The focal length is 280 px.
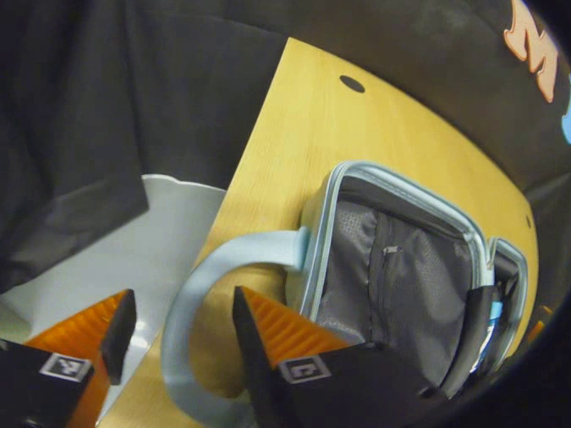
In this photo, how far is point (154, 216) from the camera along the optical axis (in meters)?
0.815

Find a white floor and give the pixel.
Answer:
(147, 247)

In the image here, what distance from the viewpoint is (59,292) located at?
1.825 ft

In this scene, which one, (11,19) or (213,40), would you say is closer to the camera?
(11,19)

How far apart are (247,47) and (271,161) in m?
0.405

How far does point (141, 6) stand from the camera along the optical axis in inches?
13.10

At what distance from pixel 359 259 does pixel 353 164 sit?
83 millimetres

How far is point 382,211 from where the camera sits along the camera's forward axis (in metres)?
0.246

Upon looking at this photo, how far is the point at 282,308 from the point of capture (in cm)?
12.1

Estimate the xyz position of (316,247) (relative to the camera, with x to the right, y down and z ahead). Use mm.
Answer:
(20, 22, 162)

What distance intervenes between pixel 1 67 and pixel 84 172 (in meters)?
0.388

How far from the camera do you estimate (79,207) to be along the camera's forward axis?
0.568 metres

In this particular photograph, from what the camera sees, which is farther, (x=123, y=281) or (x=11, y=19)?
(x=123, y=281)

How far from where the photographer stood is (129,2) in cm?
30.4

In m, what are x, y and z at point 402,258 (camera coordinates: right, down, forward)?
(0.111, 0.047, 0.233)

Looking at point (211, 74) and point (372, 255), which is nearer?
point (372, 255)

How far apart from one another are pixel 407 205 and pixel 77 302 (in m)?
0.828

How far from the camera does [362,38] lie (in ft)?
1.458
